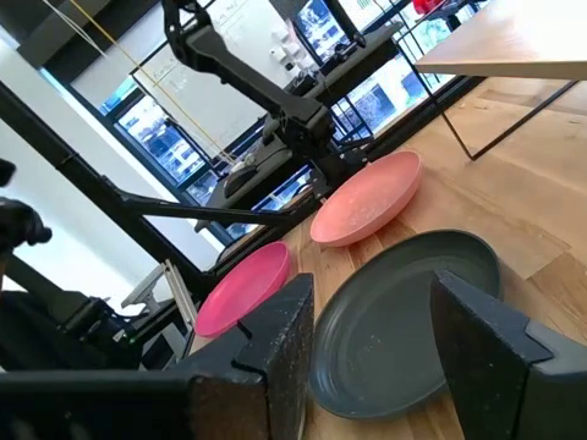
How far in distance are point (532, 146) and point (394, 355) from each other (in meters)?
0.294

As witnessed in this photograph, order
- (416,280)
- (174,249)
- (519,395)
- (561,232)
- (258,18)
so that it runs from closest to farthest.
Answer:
(519,395) → (561,232) → (416,280) → (174,249) → (258,18)

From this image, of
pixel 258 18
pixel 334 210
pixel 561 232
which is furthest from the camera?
pixel 258 18

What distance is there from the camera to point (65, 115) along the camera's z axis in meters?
3.065

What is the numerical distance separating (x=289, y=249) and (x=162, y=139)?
295.5 cm

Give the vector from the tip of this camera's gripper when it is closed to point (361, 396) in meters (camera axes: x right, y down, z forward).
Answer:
(0.034, 0.125, 0.210)

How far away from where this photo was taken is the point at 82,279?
2663 mm

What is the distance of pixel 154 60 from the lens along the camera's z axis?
3040mm

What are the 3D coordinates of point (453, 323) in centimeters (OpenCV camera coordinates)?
(3.6, 2.3, 8.5)

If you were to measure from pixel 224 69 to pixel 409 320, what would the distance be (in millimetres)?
572

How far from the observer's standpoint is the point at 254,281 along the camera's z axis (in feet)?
2.274

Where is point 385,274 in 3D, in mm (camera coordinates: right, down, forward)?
(98, 57, 409)

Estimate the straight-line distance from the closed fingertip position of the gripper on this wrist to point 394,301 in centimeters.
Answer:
28.9

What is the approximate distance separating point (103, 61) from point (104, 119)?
0.427 metres

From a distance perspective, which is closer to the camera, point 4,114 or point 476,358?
point 476,358

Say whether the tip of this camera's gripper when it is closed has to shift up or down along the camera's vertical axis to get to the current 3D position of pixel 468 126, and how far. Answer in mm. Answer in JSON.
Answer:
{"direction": "up", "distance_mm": 163}

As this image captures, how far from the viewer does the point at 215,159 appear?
335.1 cm

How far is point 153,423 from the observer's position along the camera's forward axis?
1.49 inches

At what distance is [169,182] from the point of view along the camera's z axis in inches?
136.60

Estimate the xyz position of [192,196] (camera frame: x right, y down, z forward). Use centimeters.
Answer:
(-85.7, -20.5, 353.3)

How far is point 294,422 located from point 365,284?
346 mm

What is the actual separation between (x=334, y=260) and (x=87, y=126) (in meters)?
3.164

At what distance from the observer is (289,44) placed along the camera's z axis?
3028 mm

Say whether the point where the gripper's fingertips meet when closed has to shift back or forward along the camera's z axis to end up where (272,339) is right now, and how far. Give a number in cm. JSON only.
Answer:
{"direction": "back", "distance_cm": 3.9}

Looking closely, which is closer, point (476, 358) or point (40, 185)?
point (476, 358)

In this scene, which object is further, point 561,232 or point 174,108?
point 174,108

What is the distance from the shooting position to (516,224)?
351mm
